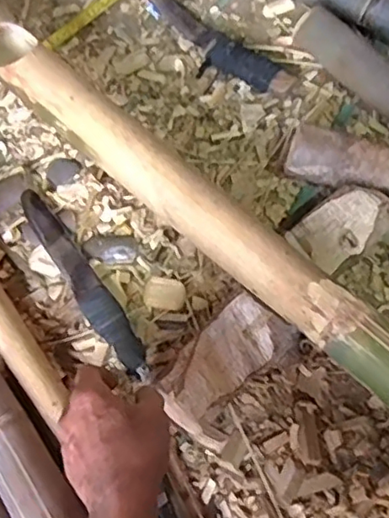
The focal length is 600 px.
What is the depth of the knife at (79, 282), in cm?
67.6
